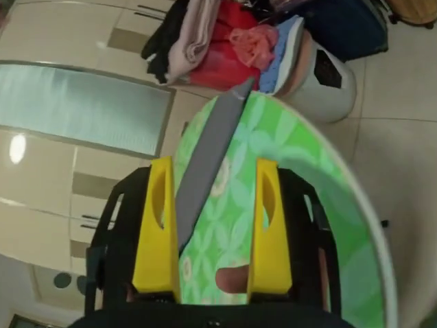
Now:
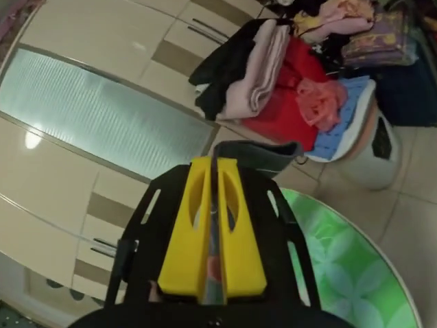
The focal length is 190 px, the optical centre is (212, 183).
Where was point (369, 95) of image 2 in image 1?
[297, 28]
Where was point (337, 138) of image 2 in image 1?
[275, 71]
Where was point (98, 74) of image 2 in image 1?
[64, 69]
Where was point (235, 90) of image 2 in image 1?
[174, 50]
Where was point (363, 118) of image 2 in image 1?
[295, 48]
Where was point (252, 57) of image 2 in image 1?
[185, 21]
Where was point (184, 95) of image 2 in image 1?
[140, 69]
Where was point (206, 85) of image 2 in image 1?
[153, 55]
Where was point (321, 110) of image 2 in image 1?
[255, 51]
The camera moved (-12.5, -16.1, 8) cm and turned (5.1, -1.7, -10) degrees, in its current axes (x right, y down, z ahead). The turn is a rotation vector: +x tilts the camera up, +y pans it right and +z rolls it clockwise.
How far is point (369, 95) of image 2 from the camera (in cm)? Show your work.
Same point in image 1: (297, 28)
Lens distortion: too large to triangulate
Estimated depth ≈ 49.3 cm
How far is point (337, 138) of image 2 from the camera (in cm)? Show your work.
Same point in image 1: (275, 71)
Lens distortion: too large to triangulate
Estimated depth ≈ 59.8 cm
